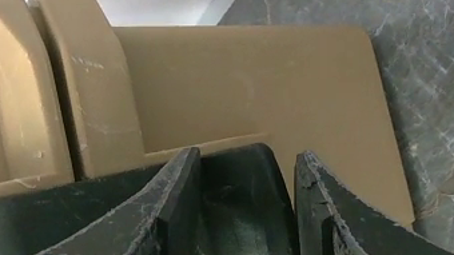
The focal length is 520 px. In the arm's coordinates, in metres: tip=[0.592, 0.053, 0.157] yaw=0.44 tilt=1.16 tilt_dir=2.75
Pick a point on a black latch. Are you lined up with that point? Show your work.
Black latch: at (251, 246)
Where the gripper would land if lowered straight down: (243, 162)
Gap right in the image ≈ 0.012 m
Gap up in the image ≈ -0.019 m
Image right, in the arm's axes = (cos(yaw), sin(yaw)) = (cos(0.44), sin(0.44)) = (0.905, 0.426)
Image up, in the arm's axes = (-sin(yaw), cos(yaw)) = (-0.426, 0.905)
Move = gap right · image right + gap up · image up = 0.012 · (0.905, 0.426) + (-0.019) · (-0.426, 0.905) = (0.019, -0.012) m
Goal = tip + move = (0.592, 0.053) + (0.019, -0.012) = (0.611, 0.041) m
Length of the move = √(0.019² + (-0.012)²) = 0.022 m
Lined up (within 0.02 m)? 0.022 ≥ 0.02, so no
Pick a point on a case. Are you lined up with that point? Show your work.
Case: at (267, 86)
Where the gripper would land if lowered straight down: (243, 162)
Gap right in the image ≈ -0.062 m, ignoring height (the point only appears right of the landing spot because of the viewpoint)
Gap up in the image ≈ 0.012 m
Image right, in the arm's axes = (cos(yaw), sin(yaw)) = (cos(0.44), sin(0.44)) = (0.905, 0.426)
Image up, in the arm's axes = (-sin(yaw), cos(yaw)) = (-0.426, 0.905)
Move = gap right · image right + gap up · image up = -0.062 · (0.905, 0.426) + 0.012 · (-0.426, 0.905) = (-0.061, -0.016) m
Goal = tip + move = (0.592, 0.053) + (-0.061, -0.016) = (0.531, 0.037) m
Length of the move = √((-0.061)² + (-0.016)²) = 0.063 m
Lined up (within 0.02 m)? 0.063 ≥ 0.02, so no
